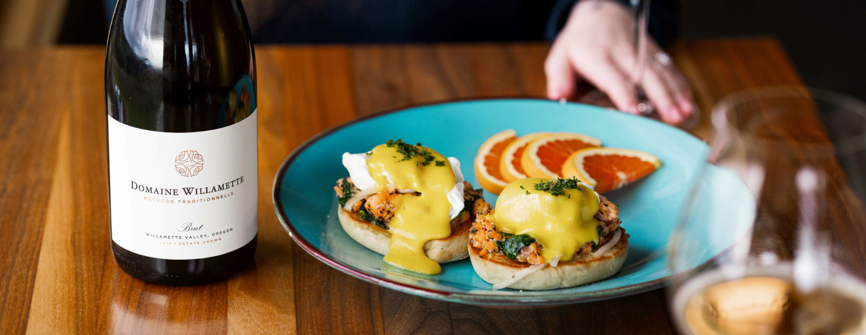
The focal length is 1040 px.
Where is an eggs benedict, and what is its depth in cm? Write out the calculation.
Location: (546, 235)
Endpoints: (470, 240), (626, 234)
Size in pixels = √((626 - 470)² + (240 - 234)²) = 156 px
Actual size ≈ 8.6 cm
Distance from the camera = focal length · actual size / size in pixels = 1040 · 8.6 / 156 = 57.3 cm
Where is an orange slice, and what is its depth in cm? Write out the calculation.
Location: (609, 167)
Endpoints: (562, 169), (661, 164)
Size in pixels = √((661 - 562)² + (169 - 164)²) = 99 px
Actual size ≈ 6.7 cm
Distance from the camera = focal length · actual size / size in pixels = 1040 · 6.7 / 99 = 70.4 cm
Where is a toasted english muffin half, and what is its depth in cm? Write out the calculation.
Location: (550, 273)
Endpoints: (477, 273), (624, 261)
Size in pixels = √((624 - 477)² + (273 - 261)²) = 147 px
Actual size ≈ 8.1 cm
Distance from the camera = focal length · actual size / size in pixels = 1040 · 8.1 / 147 = 57.3 cm
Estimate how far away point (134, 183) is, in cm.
55.3
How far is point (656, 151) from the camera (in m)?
0.739
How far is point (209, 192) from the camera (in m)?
0.557
